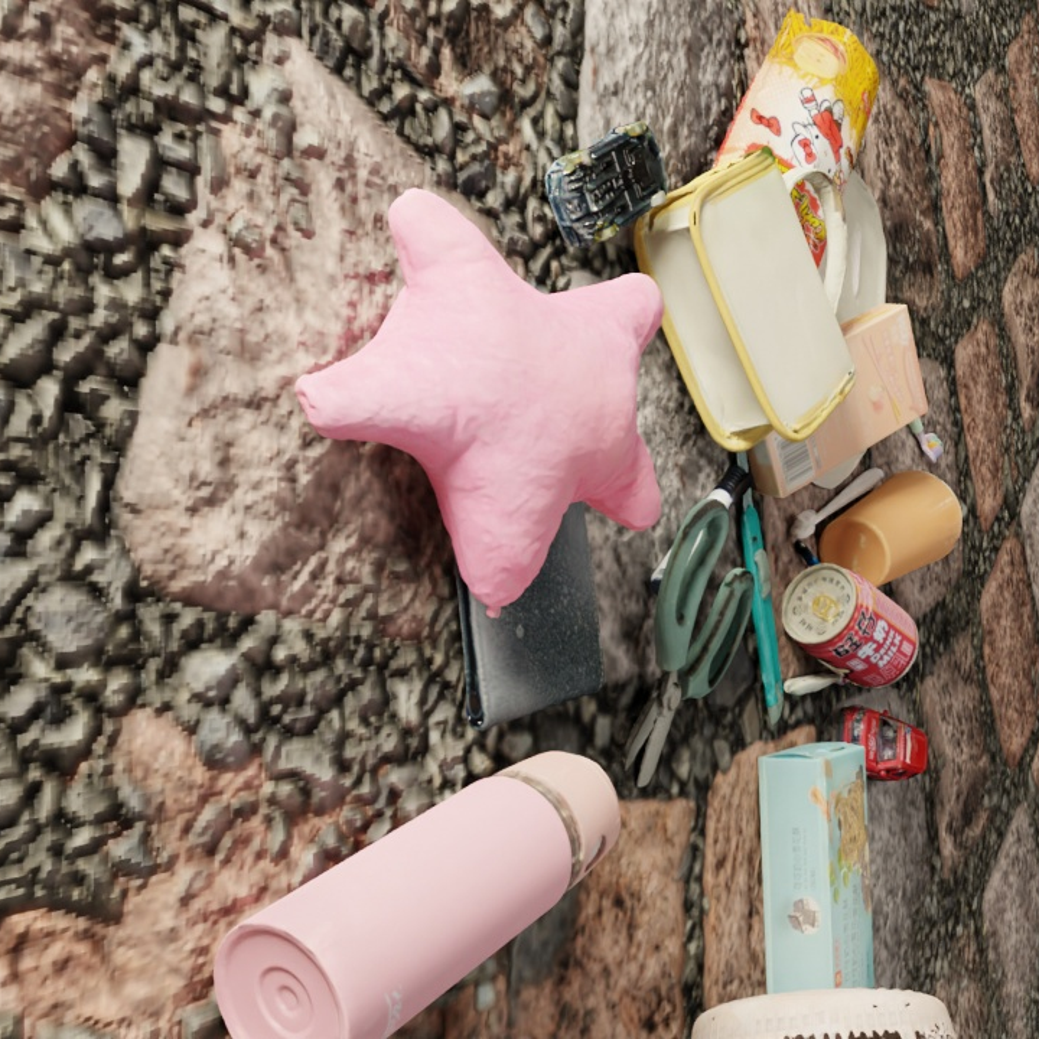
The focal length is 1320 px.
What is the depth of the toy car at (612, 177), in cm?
72.5
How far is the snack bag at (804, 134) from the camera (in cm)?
91.6
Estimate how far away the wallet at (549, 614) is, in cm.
65.4
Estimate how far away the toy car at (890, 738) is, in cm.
103.3
